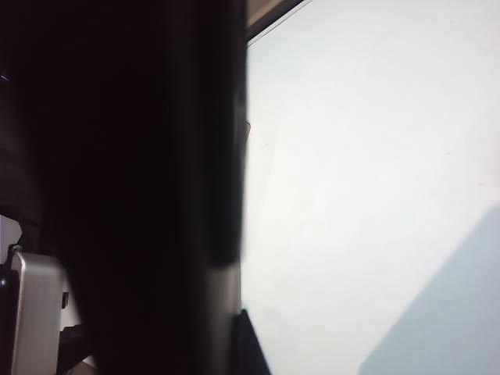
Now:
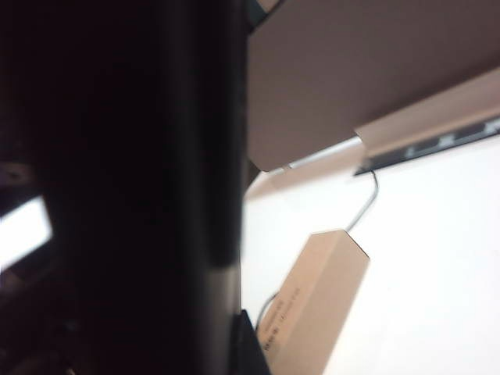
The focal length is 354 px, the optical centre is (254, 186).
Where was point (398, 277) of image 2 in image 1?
[278, 132]
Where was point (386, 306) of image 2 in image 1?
[270, 162]
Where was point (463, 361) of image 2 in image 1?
[334, 182]
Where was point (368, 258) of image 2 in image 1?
[251, 124]
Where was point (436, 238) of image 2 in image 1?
[307, 83]
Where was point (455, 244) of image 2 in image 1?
[323, 81]
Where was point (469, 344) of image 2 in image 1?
[339, 166]
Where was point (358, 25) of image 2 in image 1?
out of view
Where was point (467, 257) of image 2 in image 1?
[333, 90]
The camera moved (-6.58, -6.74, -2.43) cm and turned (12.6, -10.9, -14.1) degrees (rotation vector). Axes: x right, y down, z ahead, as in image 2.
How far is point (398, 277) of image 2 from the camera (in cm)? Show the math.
Match in image 1: (278, 132)
Lens distortion: small
Without the rotation = (278, 132) rotated by (-12.6, 10.9, 14.1) degrees = (350, 225)
Parallax in y = 225 - 277 = -52 px
Pixels from centre = 225 - 186 = 39 px
Depth = (focal length × move down - pixels from centre × move ahead) / parallax = (354 × (-6.74) - 39 × (-2.43)) / (-52) = (-2385.96 - (-94.77)) / (-52) = -2291.19 / (-52) = 44.1 cm
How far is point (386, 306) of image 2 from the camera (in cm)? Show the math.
Match in image 1: (270, 162)
Lens distortion: small
Without the rotation = (270, 162) rotated by (-12.6, 10.9, 14.1) degrees = (335, 254)
Parallax in y = 254 - 306 = -52 px
Pixels from centre = 254 - 186 = 68 px
Depth = (focal length × move down - pixels from centre × move ahead) / parallax = (354 × (-6.74) - 68 × (-2.43)) / (-52) = (-2385.96 - (-165.24)) / (-52) = -2220.72 / (-52) = 42.7 cm
